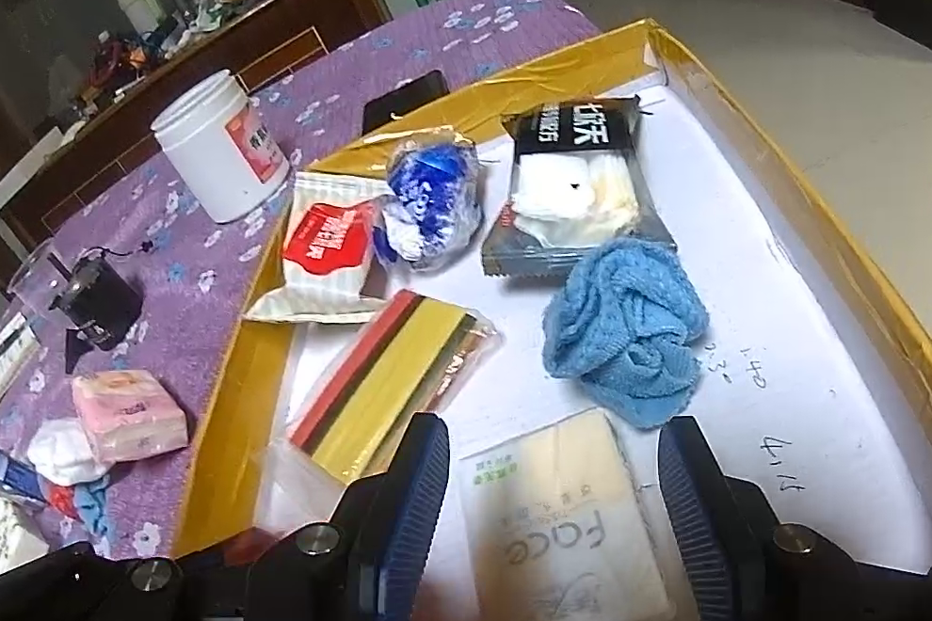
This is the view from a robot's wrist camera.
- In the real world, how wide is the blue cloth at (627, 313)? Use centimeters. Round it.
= 5
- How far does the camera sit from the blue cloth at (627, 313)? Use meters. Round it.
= 0.17
